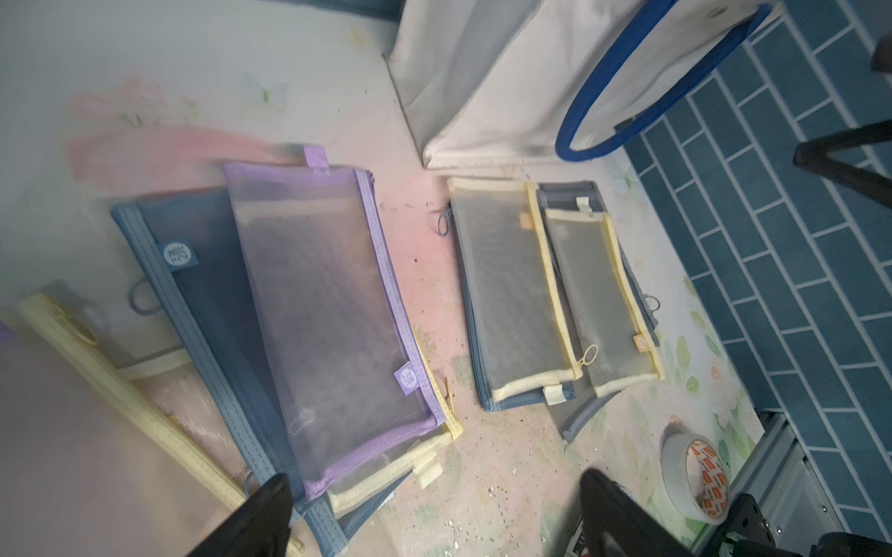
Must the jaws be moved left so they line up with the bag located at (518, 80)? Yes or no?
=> No.
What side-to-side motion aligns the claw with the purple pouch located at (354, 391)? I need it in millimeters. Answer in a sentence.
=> The sideways correction needed to align the end effector with the purple pouch located at (354, 391) is 62 millimeters left.
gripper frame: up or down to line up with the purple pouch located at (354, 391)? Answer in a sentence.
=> For pointing at the purple pouch located at (354, 391), the required vertical shift in the gripper's own frame is down.
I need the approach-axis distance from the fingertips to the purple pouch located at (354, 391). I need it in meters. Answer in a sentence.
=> The forward offset of the purple pouch located at (354, 391) from the gripper's fingertips along the approach axis is 0.122 meters.
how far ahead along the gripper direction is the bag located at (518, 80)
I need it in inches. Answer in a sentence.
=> For the fingertips to be even with the bag located at (518, 80), the arm must advance 10.9 inches.
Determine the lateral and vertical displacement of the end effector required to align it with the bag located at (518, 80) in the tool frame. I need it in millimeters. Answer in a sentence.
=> Aligning the claw with the bag located at (518, 80) in the end effector's frame takes 76 millimeters right and 126 millimeters up.
